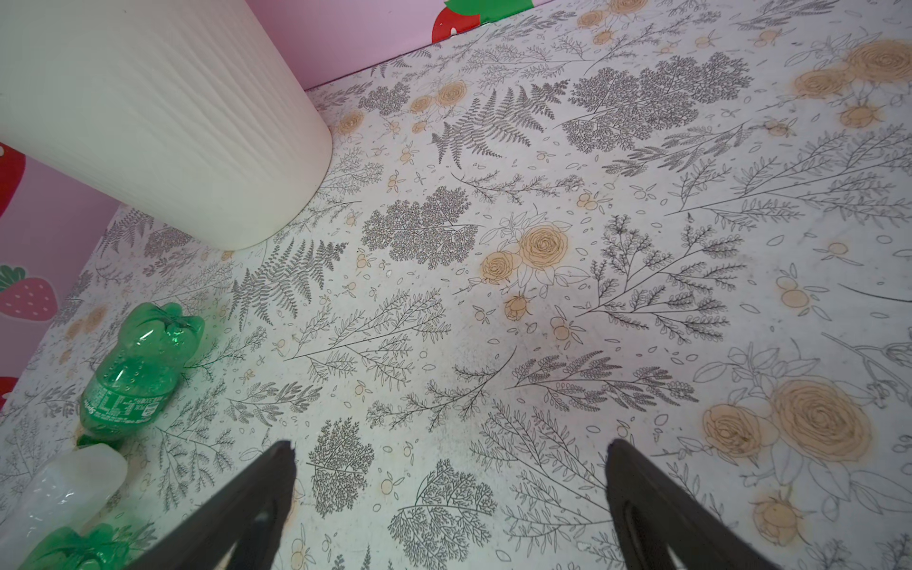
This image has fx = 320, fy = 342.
If I wanted my jaws lined up with the green bottle at (x=131, y=386), how far would I slide sideways, in mm?
290 mm left.
What is the depth gap between the gripper fingertips and the green bottle at (x=131, y=386), along the approach direction only, in mm?
161 mm.
